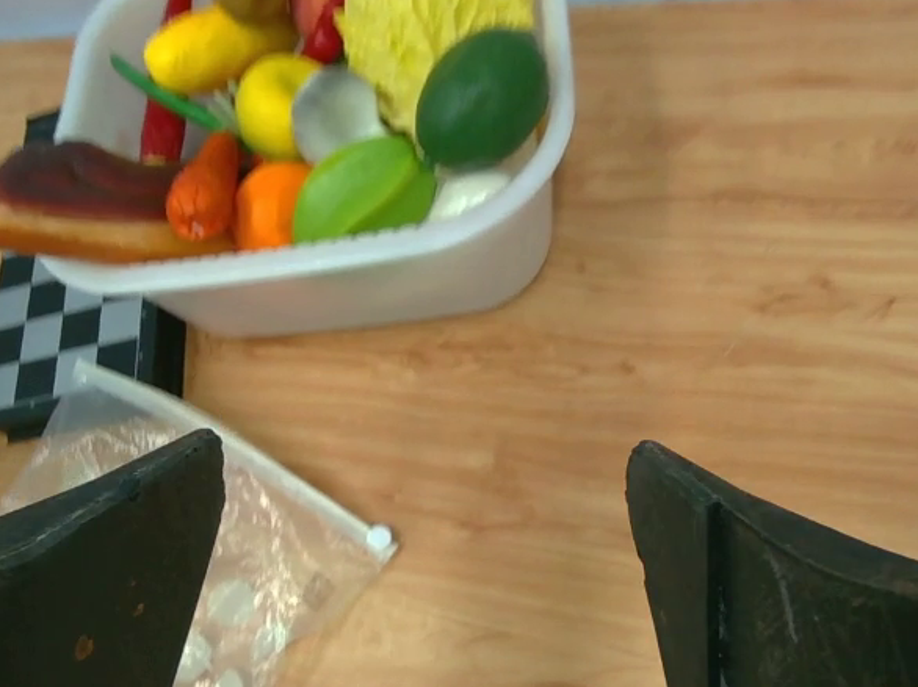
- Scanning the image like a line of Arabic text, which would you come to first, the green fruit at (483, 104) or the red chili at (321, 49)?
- the green fruit
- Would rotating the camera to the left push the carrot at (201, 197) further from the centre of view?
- no
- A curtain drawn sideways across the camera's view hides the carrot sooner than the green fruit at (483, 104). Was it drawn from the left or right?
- left
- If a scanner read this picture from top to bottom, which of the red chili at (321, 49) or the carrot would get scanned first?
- the red chili
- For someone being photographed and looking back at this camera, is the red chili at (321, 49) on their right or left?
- right
